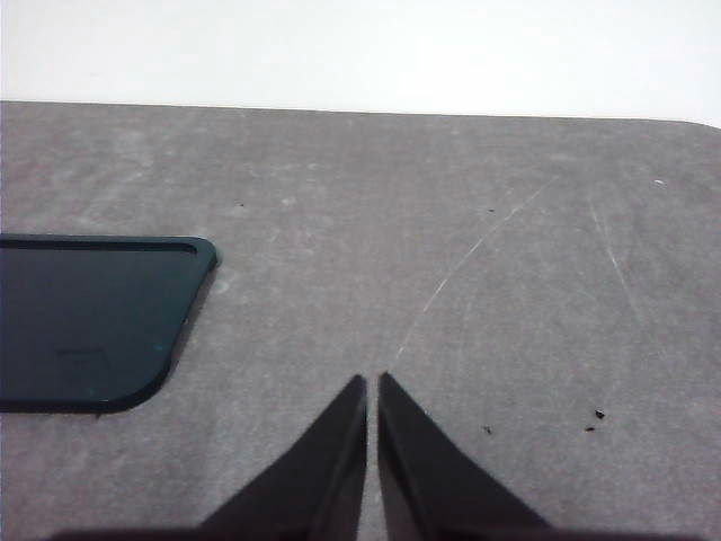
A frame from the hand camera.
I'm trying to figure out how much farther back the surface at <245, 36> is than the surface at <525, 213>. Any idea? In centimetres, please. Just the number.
17.1
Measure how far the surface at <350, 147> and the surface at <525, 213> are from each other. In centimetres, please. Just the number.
22.1
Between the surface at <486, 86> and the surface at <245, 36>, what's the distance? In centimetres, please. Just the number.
31.2
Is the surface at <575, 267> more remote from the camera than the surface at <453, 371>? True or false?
True
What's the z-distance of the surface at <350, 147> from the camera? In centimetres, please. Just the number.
58.0
